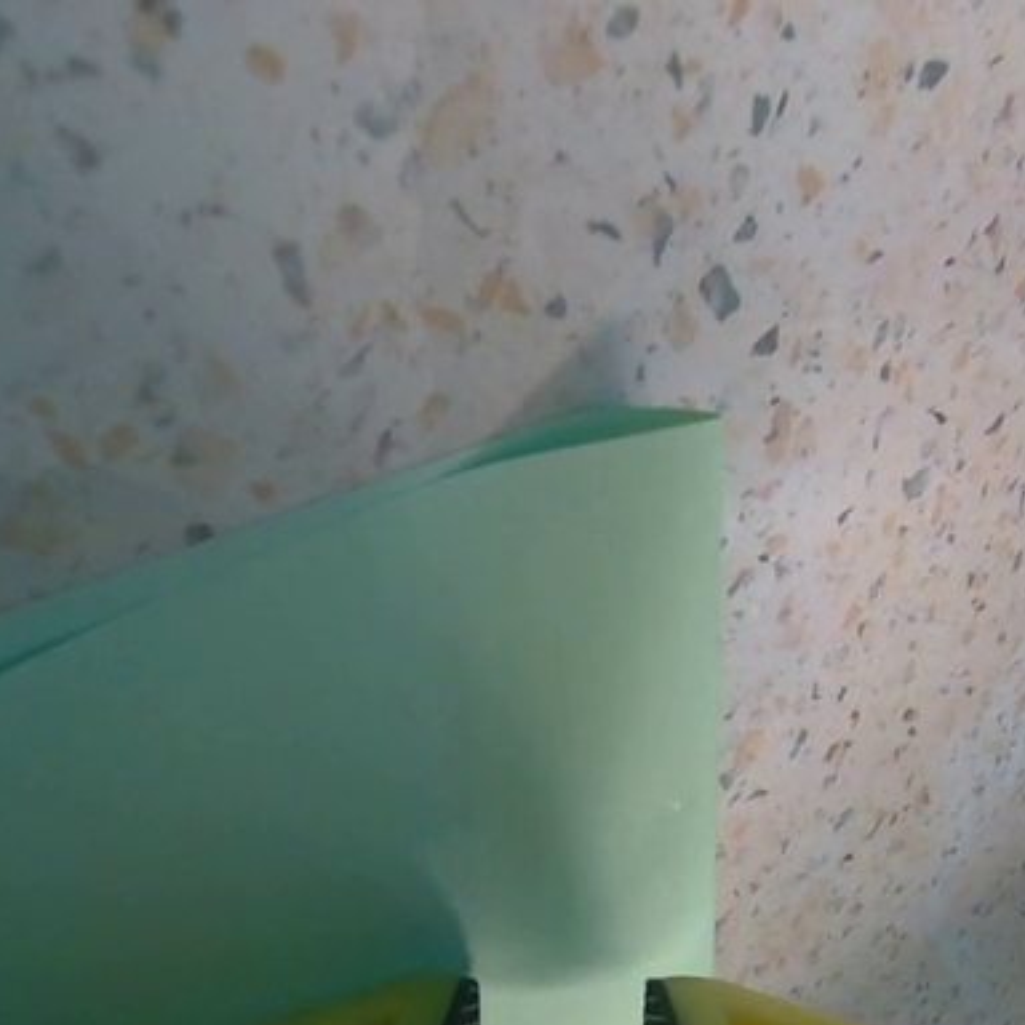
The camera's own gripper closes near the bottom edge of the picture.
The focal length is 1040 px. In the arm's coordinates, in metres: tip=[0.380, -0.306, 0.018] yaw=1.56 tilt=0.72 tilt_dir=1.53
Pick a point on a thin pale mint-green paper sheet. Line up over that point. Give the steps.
Thin pale mint-green paper sheet: at (404, 740)
Spot straight below the gripper: (525, 990)
Offset right in the image ≈ -0.010 m
Offset up in the image ≈ 0.033 m
Image right, in the arm's axes = (cos(yaw), sin(yaw)) = (cos(1.56), sin(1.56)) = (0.011, 1.000)
Image up, in the arm's axes = (-sin(yaw), cos(yaw)) = (-1.000, 0.011)
Move = offset right · image right + offset up · image up = -0.010 · (0.011, 1.000) + 0.033 · (-1.000, 0.011) = (-0.033, -0.010) m
Target = tip + move = (0.380, -0.306) + (-0.033, -0.010) = (0.347, -0.316) m
Length of the move = √((-0.033)² + (-0.010)²) = 0.034 m
Lined up before moving (within 0.02 m)? 0.034 ≥ 0.02, so no
